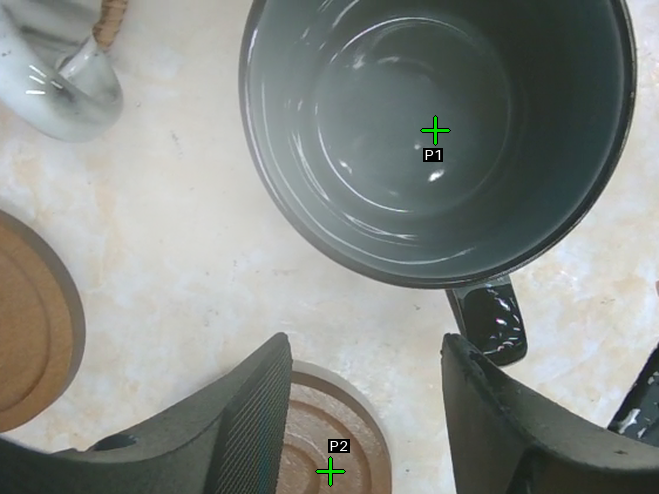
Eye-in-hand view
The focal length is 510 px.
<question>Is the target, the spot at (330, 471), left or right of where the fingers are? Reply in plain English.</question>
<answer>Horizontally, the spot at (330, 471) is offset from the gripper to the left.</answer>
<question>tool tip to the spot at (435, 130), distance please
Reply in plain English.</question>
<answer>Measured from the fingertips, the spot at (435, 130) is 3.6 inches away.</answer>
